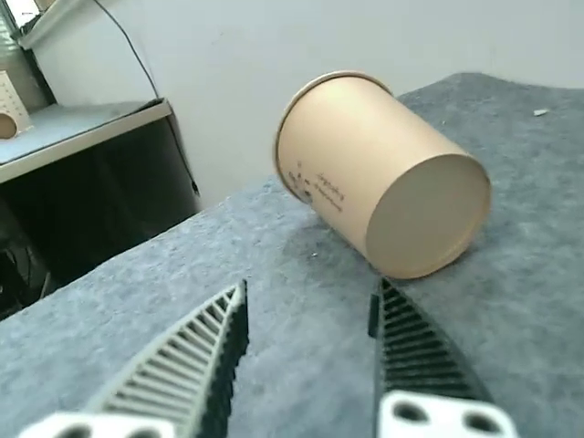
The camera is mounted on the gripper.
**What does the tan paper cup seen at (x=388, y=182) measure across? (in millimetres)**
52 mm.

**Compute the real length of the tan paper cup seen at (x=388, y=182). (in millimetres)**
93 mm.

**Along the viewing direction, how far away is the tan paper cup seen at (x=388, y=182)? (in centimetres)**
13.8 cm.

